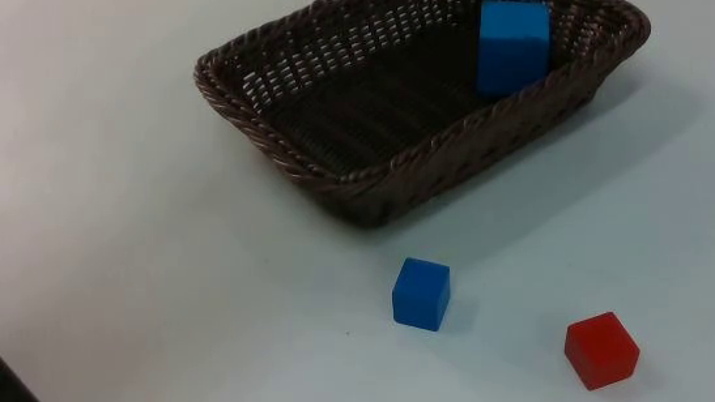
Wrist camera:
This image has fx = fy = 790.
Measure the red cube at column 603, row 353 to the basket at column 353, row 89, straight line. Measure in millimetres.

299mm

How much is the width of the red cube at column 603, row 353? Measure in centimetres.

3.5cm

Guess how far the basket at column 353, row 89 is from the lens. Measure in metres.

0.614m

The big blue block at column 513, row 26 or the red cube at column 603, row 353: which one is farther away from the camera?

the big blue block

